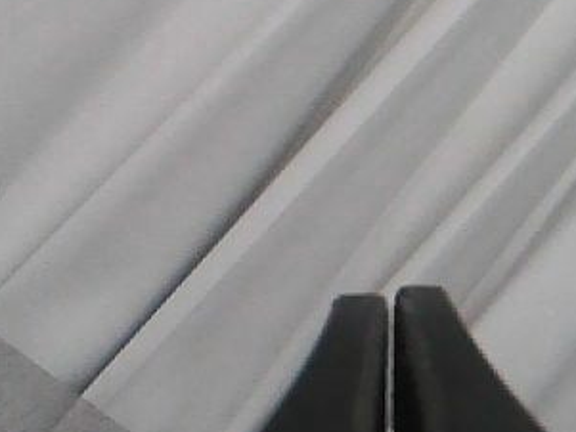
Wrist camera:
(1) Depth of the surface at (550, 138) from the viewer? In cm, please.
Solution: 80
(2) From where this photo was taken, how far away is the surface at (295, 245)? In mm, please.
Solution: 800
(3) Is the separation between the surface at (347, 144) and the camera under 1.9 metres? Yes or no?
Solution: Yes
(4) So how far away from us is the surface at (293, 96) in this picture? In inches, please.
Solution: 31
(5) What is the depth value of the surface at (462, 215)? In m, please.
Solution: 0.80
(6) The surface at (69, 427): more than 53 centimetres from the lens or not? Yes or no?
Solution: Yes
